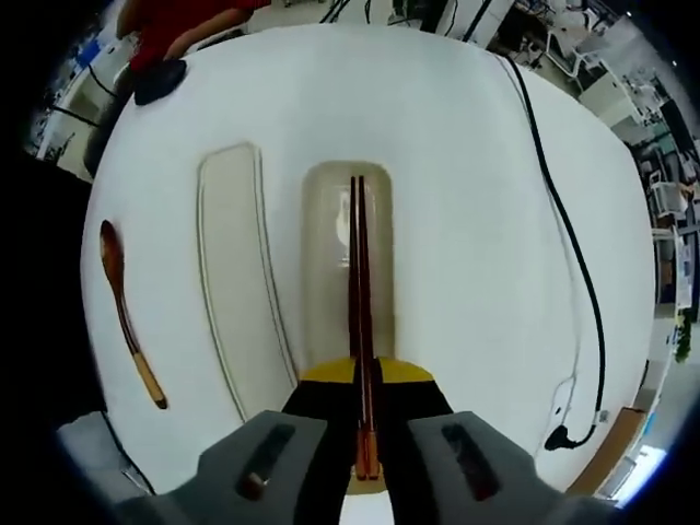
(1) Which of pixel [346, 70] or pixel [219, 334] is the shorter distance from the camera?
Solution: pixel [219, 334]
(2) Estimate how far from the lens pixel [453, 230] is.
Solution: 158 millimetres
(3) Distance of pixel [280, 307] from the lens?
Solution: 140 millimetres
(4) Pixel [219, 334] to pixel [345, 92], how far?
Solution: 217 millimetres
